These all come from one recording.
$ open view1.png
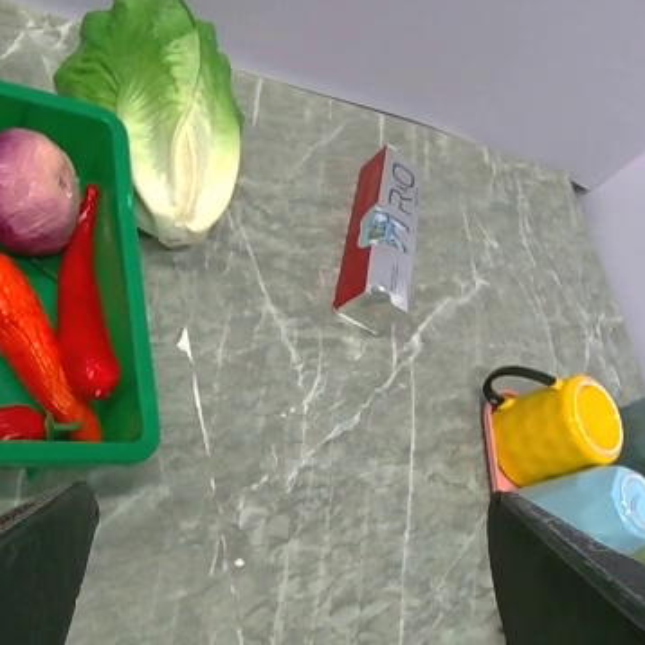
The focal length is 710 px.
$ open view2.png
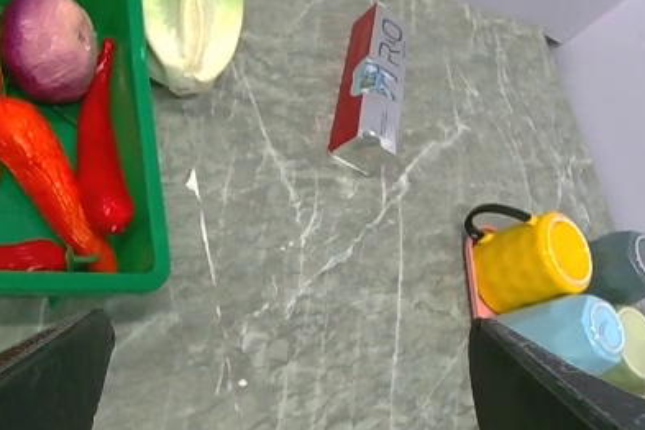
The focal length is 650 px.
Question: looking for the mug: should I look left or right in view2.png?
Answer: Right

